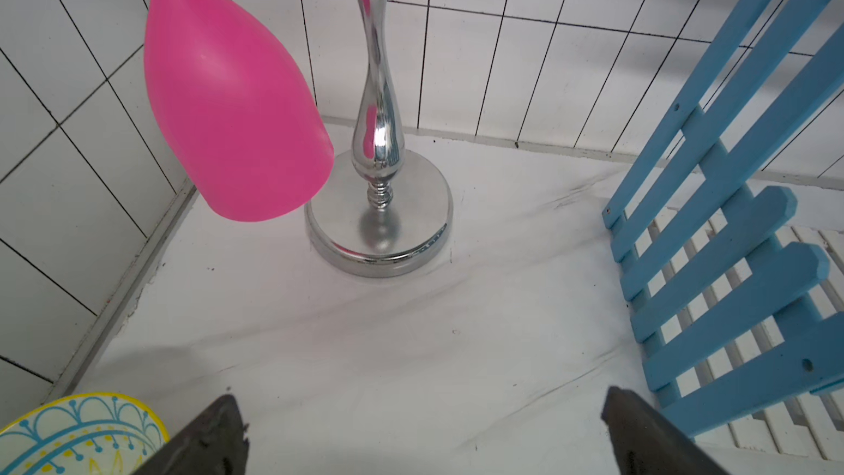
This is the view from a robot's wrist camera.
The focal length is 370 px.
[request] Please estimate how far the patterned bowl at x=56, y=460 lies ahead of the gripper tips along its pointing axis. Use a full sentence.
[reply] Along the tool axis, the patterned bowl at x=56, y=460 sits beyond the tool tip by 0.065 m.
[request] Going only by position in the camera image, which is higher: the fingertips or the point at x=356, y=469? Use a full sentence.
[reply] In the camera image, the fingertips appear higher than the point at x=356, y=469.
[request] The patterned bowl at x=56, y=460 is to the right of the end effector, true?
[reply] no
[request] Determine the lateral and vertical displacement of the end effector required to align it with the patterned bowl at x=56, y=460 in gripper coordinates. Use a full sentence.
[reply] The sideways and vertical offset from the gripper's axis to the patterned bowl at x=56, y=460 is 0.212 m to the left and 0.138 m down.
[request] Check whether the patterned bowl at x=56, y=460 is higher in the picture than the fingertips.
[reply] No.
